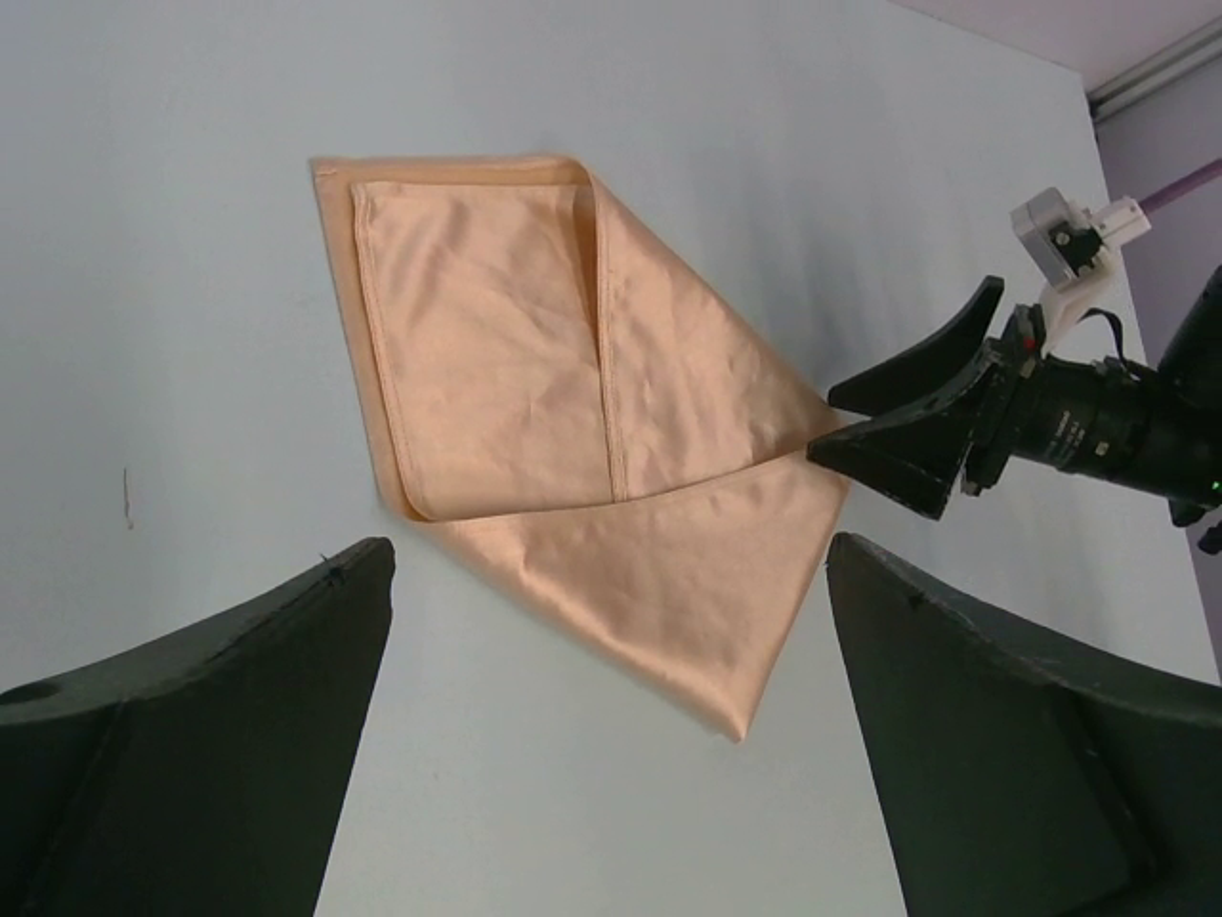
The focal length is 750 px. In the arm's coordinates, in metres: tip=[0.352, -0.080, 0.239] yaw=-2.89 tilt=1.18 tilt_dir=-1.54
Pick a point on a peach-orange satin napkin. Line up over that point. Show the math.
Peach-orange satin napkin: at (583, 425)
Spot straight below the gripper: (382, 607)
Error right in the image: about 0.103 m
Error up in the image: about 0.102 m
Image right, in the arm's axes = (cos(yaw), sin(yaw)) = (cos(-2.89), sin(-2.89)) = (-0.969, -0.249)
Image up, in the arm's axes = (-sin(yaw), cos(yaw)) = (0.249, -0.969)
Move = error right * image right + error up * image up = 0.103 * (-0.969, -0.249) + 0.102 * (0.249, -0.969) = (-0.074, -0.124) m
Goal = tip + move = (0.352, -0.080) + (-0.074, -0.124) = (0.278, -0.204) m
Distance to move = sqrt((-0.074)^2 + (-0.124)^2) = 0.144 m
Lined up before moving (within 0.02 m)? 0.144 >= 0.02, so no
